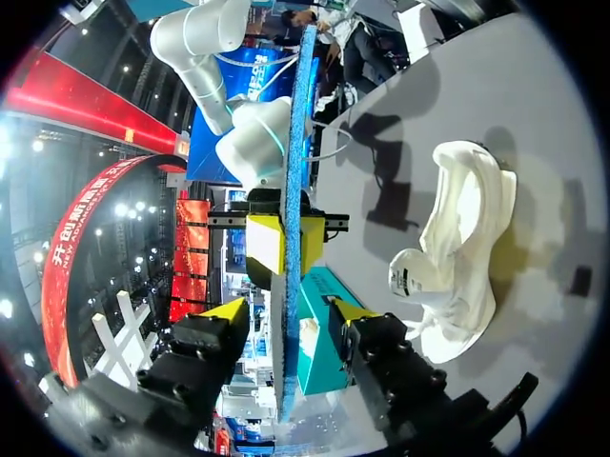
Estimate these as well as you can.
How far away from the viewer does the spot at pixel (171, 222) sit, in feet? Just the number. -> 19.5
distance camera the spot at pixel (250, 367)
I need it in feet. Just the number. -> 14.8
Checking: how far is the spot at pixel (193, 276) from my camera right now, in feet? Just the number. -> 20.3
